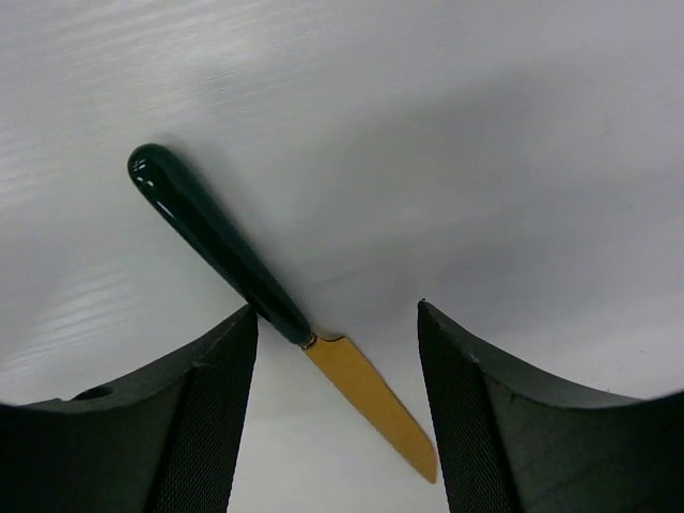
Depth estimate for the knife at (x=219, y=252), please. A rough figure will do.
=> 13 cm
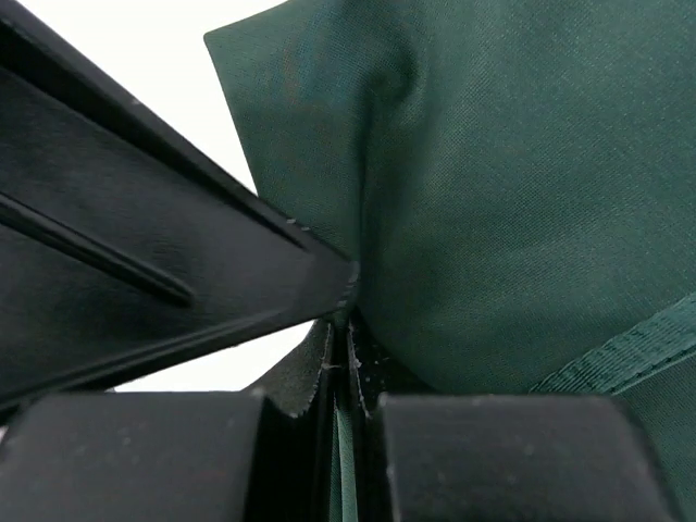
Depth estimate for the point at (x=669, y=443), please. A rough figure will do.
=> 10 cm
